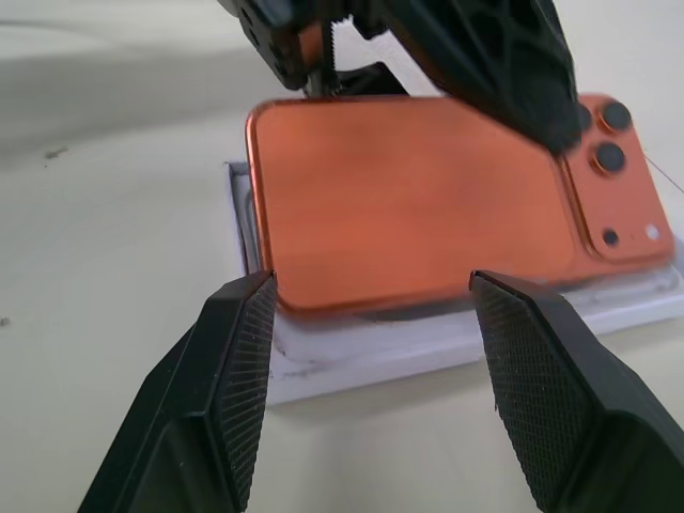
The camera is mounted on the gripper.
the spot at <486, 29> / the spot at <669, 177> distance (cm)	21.6
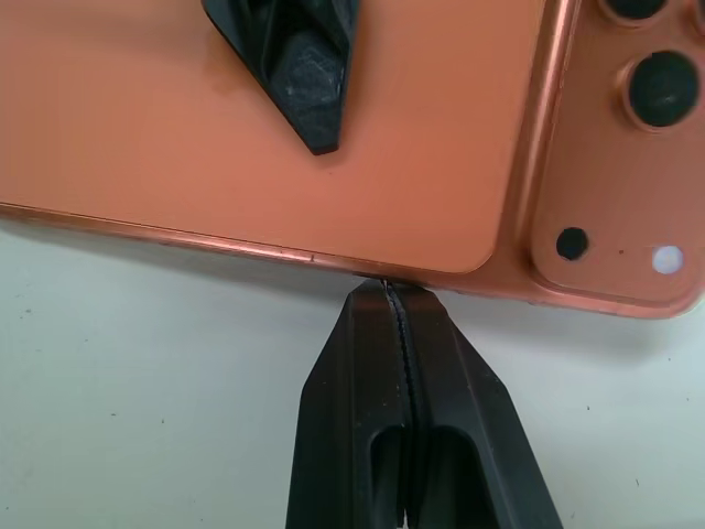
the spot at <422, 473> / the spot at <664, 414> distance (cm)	8.2
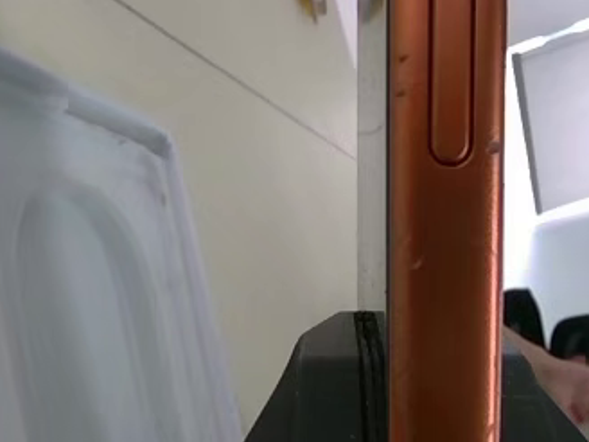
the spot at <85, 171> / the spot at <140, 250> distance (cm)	3.2
